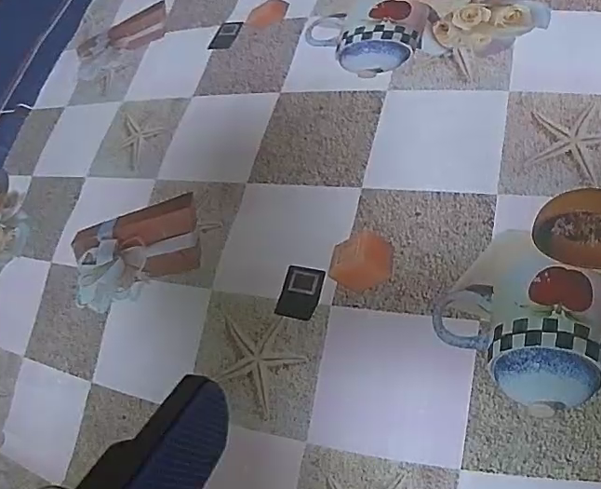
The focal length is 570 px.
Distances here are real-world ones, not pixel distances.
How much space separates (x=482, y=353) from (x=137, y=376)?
17.5 centimetres

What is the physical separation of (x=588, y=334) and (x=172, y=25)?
14.13 inches

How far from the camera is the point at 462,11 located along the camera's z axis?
306 mm

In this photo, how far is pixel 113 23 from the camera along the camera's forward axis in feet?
1.471

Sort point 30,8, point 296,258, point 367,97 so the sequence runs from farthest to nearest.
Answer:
1. point 30,8
2. point 367,97
3. point 296,258

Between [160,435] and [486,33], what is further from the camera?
[486,33]

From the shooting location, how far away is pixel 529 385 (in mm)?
209

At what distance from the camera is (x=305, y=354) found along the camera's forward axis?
25.4 centimetres

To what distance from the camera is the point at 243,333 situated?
10.71 inches

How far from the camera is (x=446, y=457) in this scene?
0.695 feet

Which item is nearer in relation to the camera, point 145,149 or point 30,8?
point 145,149

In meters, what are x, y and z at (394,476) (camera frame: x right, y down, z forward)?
(0.034, 0.094, 0.217)

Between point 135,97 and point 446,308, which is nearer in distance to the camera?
point 446,308

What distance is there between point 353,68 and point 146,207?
0.481 ft

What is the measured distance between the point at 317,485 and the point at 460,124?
185 millimetres

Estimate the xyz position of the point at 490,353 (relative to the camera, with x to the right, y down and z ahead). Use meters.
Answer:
(0.076, 0.045, 0.220)

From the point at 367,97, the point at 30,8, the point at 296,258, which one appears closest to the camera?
the point at 296,258

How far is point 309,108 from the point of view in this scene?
12.55 inches

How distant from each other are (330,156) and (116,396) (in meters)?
0.171

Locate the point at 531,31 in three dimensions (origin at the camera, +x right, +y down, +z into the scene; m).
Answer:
(0.124, -0.119, 0.282)

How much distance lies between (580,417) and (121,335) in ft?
0.761

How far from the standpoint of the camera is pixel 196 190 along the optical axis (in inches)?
12.75

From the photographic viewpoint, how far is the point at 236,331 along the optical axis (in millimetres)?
274
